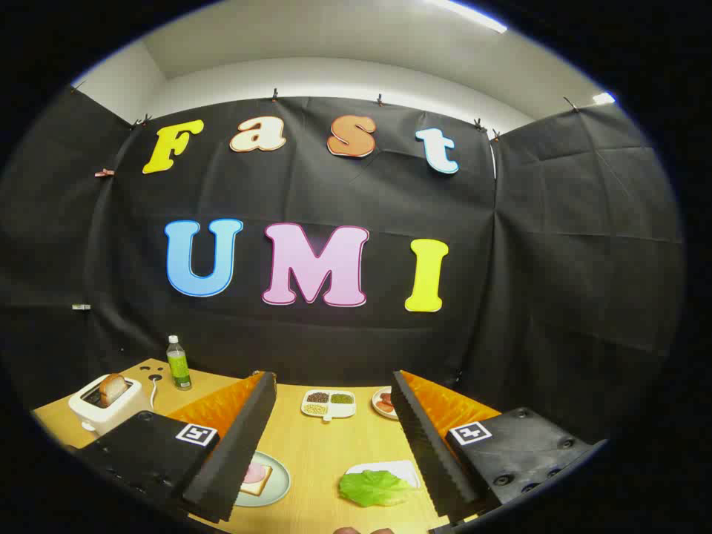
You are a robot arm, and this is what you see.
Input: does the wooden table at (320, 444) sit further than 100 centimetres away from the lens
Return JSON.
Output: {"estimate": false}
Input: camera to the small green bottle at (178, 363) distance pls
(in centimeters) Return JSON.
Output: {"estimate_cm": 53.2}
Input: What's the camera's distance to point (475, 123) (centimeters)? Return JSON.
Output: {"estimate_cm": 104.3}
